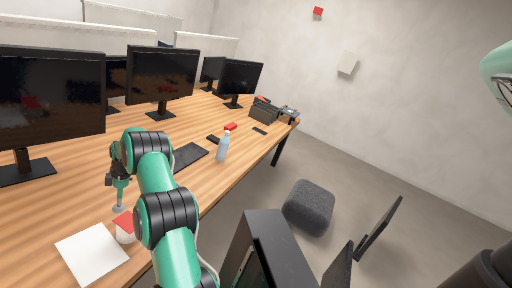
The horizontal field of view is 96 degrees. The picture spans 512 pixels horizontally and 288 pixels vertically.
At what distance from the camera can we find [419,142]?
12.573ft

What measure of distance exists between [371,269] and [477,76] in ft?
10.267

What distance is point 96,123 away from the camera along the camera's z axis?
1.199 meters

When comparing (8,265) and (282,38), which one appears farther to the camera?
(282,38)

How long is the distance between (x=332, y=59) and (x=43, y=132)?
3945 mm

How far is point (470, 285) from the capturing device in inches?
5.42

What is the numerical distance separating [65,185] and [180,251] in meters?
1.043

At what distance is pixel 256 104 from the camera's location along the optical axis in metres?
2.493

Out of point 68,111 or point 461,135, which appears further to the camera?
point 461,135

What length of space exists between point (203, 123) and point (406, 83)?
3.331 metres

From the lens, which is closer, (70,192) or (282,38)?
(70,192)

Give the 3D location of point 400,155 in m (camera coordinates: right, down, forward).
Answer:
(2.492, 0.198, 4.016)

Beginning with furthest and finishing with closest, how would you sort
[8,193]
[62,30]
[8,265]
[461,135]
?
[461,135], [62,30], [8,193], [8,265]

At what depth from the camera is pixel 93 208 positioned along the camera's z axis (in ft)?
3.391

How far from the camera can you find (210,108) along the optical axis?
2.345 metres

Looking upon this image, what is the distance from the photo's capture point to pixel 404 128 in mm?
3856

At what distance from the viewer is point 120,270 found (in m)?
0.858

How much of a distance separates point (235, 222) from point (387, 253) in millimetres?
1646

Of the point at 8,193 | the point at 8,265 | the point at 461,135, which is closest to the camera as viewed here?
the point at 8,265

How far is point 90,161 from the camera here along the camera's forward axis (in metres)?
1.261

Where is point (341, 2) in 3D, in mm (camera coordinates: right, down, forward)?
(1340, -2217, 3648)

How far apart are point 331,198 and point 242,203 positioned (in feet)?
3.125

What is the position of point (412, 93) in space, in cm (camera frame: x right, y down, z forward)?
(245.5, -79.2, 365.2)
